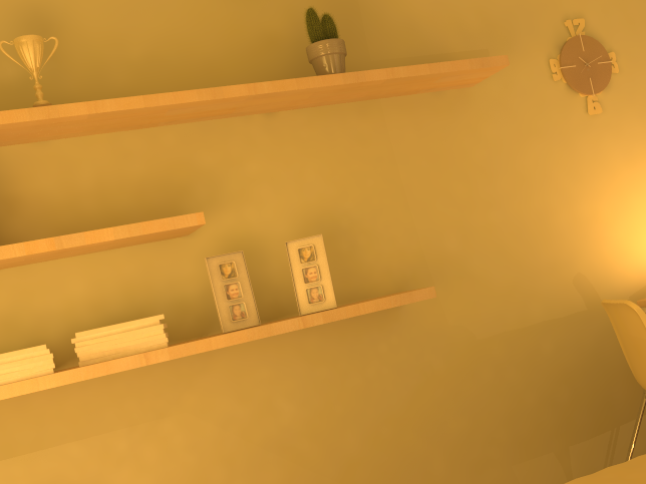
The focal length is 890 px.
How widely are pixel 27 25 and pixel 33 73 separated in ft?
0.84

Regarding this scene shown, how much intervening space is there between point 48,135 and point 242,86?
25.7 inches

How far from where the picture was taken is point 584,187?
3.77m

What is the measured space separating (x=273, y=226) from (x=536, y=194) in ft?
3.79

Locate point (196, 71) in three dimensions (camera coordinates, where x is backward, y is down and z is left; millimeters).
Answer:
(-3263, -618, 457)

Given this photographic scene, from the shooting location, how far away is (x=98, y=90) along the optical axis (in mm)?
3139

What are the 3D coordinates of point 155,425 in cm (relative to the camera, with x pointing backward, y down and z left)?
(-306, 62, 56)

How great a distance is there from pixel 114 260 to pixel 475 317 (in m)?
1.41

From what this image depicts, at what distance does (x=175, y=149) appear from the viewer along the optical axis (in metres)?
3.20

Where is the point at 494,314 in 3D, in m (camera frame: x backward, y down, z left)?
(-3.54, 0.29, -0.69)

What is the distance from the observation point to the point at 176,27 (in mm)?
3259

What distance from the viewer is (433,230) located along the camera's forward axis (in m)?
3.50

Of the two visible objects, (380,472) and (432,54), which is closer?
(380,472)

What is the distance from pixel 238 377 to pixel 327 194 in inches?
29.8

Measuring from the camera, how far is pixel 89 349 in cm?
280

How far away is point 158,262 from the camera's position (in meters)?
3.13

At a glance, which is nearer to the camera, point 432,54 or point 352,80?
point 352,80

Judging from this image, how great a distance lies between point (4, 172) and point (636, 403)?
265 cm

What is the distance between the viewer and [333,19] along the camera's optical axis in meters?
3.47

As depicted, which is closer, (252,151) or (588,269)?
(252,151)

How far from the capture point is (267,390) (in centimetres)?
320
